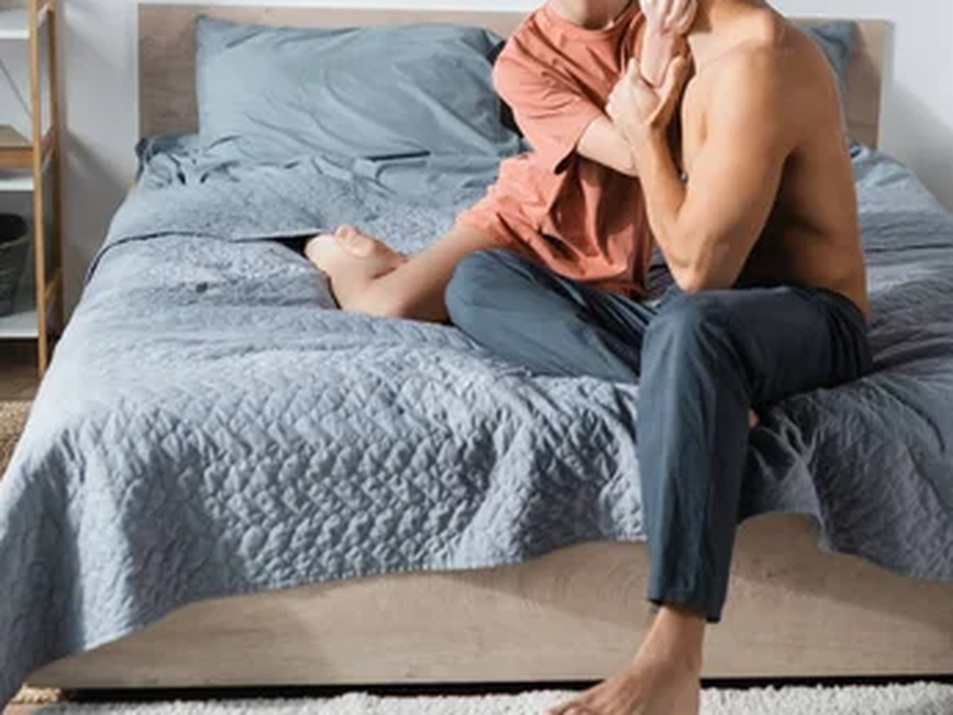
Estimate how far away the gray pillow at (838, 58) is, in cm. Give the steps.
Edge pixels: (795, 23), (848, 128)
True size ≈ 24.3 cm
Size in the image = √((848 − 795)² + (128 − 23)²) = 118 px
Focal length ≈ 2110 px
Distance = focal length × true size ÷ size in the image = 2110 × 24.3 ÷ 118 = 434.5 cm
